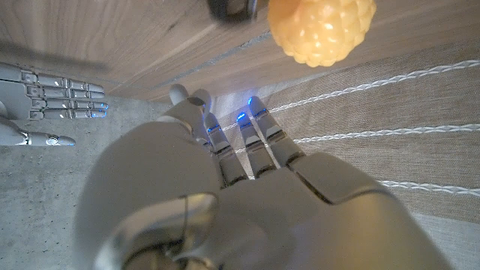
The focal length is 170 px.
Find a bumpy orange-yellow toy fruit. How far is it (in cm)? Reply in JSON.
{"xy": [319, 27], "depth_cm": 14.0}
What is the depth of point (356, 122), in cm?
41.2
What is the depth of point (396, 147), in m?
0.364
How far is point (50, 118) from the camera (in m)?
0.321
